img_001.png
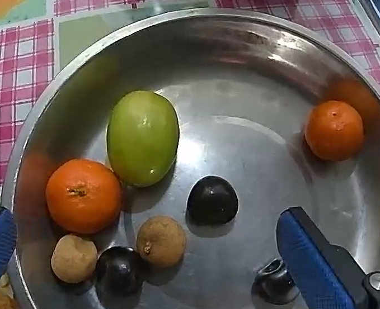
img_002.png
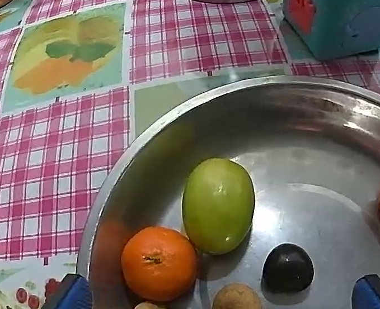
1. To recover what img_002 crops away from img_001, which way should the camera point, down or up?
Down.
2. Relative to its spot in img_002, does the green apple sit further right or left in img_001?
Left.
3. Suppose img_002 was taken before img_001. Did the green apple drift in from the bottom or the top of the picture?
The bottom.
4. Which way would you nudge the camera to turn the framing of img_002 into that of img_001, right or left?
Right.
